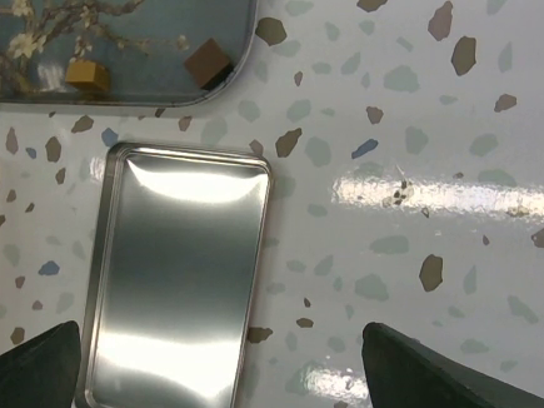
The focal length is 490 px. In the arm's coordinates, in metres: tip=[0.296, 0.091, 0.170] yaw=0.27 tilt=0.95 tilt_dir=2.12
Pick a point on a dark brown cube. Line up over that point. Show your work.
Dark brown cube: at (208, 64)
Going straight down, the gripper lands at: (319, 310)
Offset right in the image: about -0.060 m
Offset up in the image: about 0.147 m
Image right, in the arm's axes = (cos(yaw), sin(yaw)) = (cos(0.27), sin(0.27)) = (0.964, 0.267)
Image up, in the arm's axes = (-sin(yaw), cos(yaw)) = (-0.267, 0.964)
Move = offset right * image right + offset up * image up = -0.060 * (0.964, 0.267) + 0.147 * (-0.267, 0.964) = (-0.097, 0.126) m
New position = tip + move = (0.296, 0.091) + (-0.097, 0.126) = (0.199, 0.217) m
Length of the move = sqrt((-0.097)^2 + 0.126^2) = 0.159 m
Lined up already (within 0.02 m)? 0.159 >= 0.02, so no
